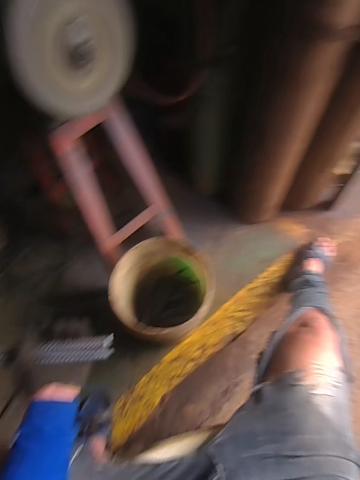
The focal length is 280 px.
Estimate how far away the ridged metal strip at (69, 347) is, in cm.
49.5
